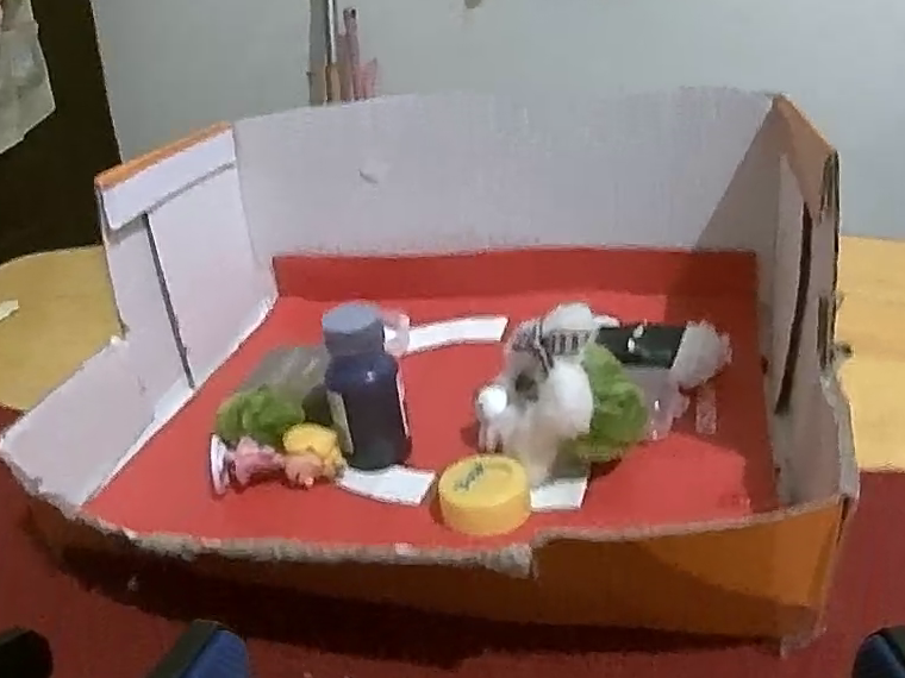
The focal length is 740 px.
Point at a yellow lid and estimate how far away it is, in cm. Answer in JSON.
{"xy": [481, 491], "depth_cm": 23.2}
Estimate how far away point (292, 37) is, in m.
1.23
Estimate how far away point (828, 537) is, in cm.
16.4
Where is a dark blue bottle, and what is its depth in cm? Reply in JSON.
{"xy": [362, 378], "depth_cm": 24.6}
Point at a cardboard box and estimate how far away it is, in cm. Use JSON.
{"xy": [673, 201], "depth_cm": 32.9}
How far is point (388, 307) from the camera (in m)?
0.38
